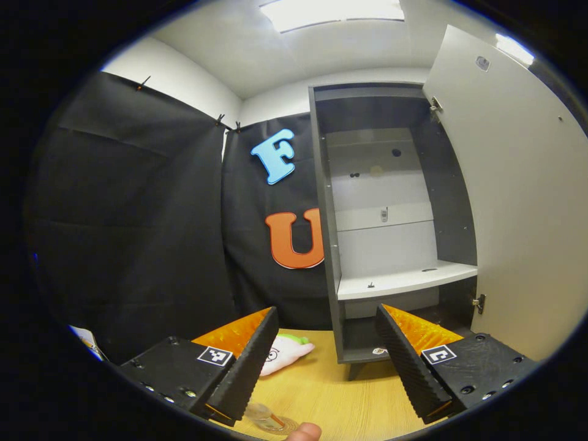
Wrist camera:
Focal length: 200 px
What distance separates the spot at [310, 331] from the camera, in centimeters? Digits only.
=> 72.5
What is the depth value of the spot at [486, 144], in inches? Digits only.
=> 7.8
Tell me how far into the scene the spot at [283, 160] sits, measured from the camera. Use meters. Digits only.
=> 0.944
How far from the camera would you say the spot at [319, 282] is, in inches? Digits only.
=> 29.9
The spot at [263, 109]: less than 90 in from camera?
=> yes
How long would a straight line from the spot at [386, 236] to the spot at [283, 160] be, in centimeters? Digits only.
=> 64.7
